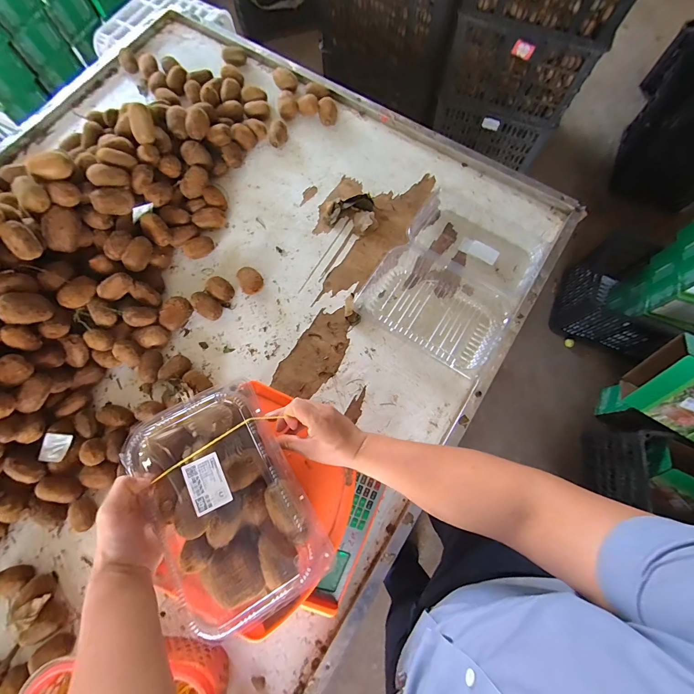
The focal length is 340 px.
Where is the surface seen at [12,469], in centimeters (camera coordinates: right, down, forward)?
(-54.3, 19.8, 55.2)

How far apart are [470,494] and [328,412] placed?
0.193m

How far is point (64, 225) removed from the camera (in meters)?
0.604

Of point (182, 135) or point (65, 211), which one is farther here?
point (182, 135)

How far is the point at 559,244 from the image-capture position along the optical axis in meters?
0.747

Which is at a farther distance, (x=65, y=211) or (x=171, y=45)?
(x=171, y=45)

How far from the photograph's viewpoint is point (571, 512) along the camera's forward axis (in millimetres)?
310

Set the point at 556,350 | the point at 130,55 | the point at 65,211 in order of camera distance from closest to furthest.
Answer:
the point at 65,211 → the point at 130,55 → the point at 556,350

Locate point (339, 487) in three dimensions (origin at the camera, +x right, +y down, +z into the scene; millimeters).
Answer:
(-12, 206, 500)

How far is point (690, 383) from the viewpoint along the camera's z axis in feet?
3.787

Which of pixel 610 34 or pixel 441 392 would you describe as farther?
pixel 610 34

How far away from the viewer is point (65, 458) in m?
0.579

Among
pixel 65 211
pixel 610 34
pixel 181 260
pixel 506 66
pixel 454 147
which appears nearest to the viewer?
pixel 65 211

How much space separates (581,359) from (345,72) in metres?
1.659

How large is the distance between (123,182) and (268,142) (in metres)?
0.345

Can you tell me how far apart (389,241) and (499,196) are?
0.289 m

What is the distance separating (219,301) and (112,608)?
49.9 centimetres

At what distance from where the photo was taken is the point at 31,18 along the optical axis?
1434 mm

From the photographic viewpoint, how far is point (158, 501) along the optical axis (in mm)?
407

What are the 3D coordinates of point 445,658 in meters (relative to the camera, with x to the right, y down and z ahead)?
(0.091, 0.286, 0.312)

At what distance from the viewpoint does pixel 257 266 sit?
731 millimetres

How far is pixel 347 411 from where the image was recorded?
643mm

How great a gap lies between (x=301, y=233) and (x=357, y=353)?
0.303m
